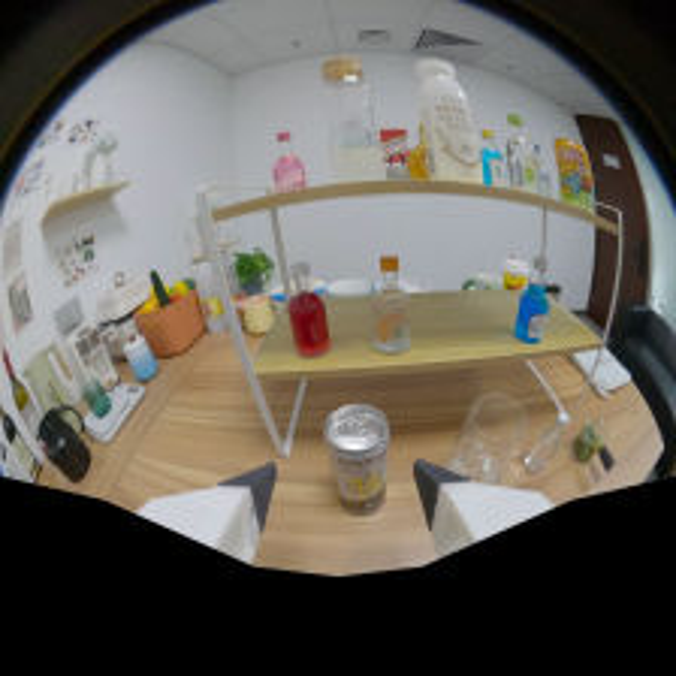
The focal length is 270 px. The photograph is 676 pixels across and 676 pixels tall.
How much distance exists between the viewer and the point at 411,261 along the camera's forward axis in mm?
1992

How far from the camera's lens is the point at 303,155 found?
161.0 centimetres

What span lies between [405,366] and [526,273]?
0.624m

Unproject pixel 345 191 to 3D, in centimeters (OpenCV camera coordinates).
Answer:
(0.6, -11.3, 17.9)

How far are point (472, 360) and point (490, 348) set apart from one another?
3.3 cm

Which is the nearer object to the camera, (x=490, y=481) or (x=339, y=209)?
(x=490, y=481)

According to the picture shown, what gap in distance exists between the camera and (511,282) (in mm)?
624

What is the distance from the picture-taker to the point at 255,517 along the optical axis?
9.0cm

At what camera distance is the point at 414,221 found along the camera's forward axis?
1826 millimetres

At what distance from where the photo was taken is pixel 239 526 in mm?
73

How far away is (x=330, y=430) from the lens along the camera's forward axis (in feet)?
0.695

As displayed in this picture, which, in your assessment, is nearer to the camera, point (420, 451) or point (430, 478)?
point (430, 478)

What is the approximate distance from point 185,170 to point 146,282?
2.868ft

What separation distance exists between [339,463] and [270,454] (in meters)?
0.196

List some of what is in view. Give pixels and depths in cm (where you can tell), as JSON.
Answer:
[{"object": "smaller glass", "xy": [538, 448]}, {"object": "white-framed shelf rack", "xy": [439, 336], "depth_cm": 29.2}, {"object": "silver soda-water can", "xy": [357, 457]}, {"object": "orange cap", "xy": [390, 264], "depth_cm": 23.6}, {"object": "orange pot", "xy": [173, 321], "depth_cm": 60.7}, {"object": "blue bottle", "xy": [532, 312], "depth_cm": 23.4}]

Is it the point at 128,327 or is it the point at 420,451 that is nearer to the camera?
the point at 420,451

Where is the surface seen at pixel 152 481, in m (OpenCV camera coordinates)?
(-0.302, 0.231, 0.298)

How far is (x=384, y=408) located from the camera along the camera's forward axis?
41.9cm
